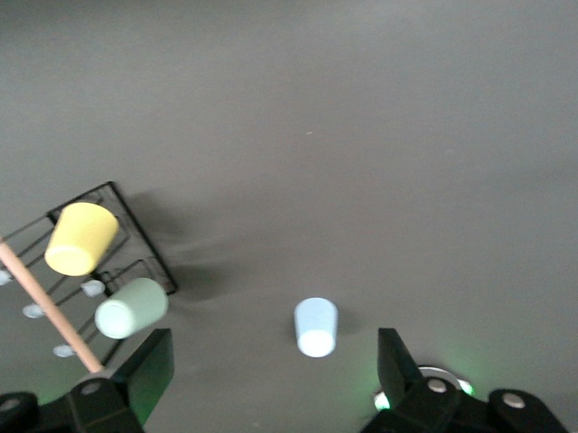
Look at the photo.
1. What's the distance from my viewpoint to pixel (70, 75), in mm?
Roughly 514 mm from the viewpoint.
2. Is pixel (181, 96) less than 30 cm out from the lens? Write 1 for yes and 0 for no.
0
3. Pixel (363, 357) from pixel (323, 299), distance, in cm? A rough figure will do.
About 16 cm, straight-line.
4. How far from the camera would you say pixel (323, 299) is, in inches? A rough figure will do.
Maybe 26 in.
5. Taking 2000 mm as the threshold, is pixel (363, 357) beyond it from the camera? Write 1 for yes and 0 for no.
0
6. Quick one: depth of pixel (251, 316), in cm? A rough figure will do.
That's 67 cm.
